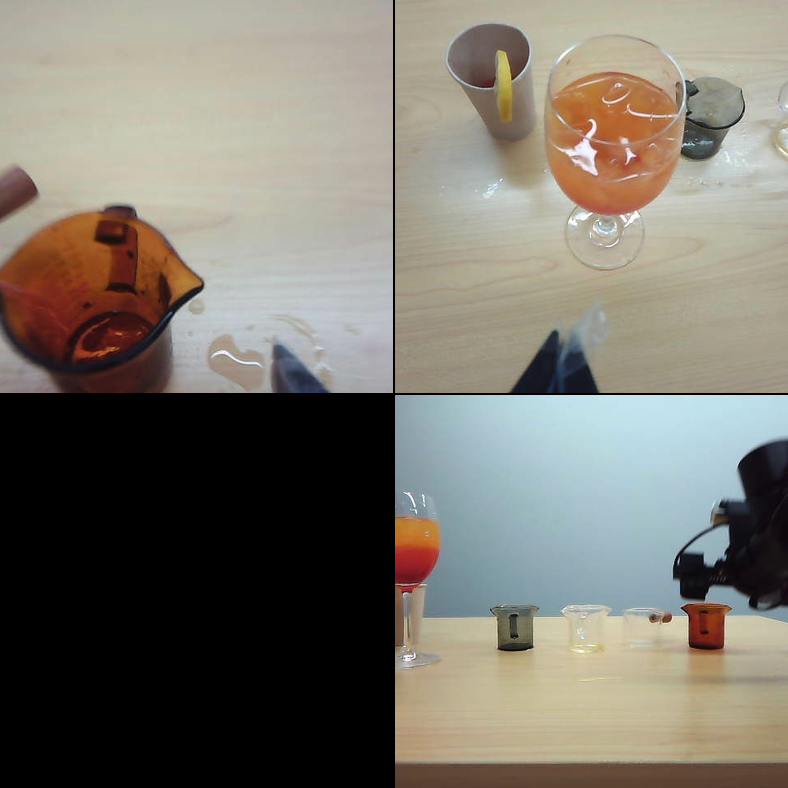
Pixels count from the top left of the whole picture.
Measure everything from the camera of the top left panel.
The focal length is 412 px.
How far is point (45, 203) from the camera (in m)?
0.24
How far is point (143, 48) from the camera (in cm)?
35.5
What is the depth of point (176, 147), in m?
0.26
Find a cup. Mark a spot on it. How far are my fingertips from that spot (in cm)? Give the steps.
Where the fingertips would meet: at (108, 353), depth ~ 9.6 cm
Cup: at (94, 311), depth ~ 18.2 cm
Ahead = object depth - fingertip depth = 18.2 - 9.6 = 8.6 cm
Right of the fingertips ~ -1.4 cm
Down from the fingertips ~ 1.5 cm
Total distance = sqrt(ahead**2 + right**2 + down**2) = sqrt(8.6**2 + (-1.4)**2 + 1.5**2) = 8.8 cm
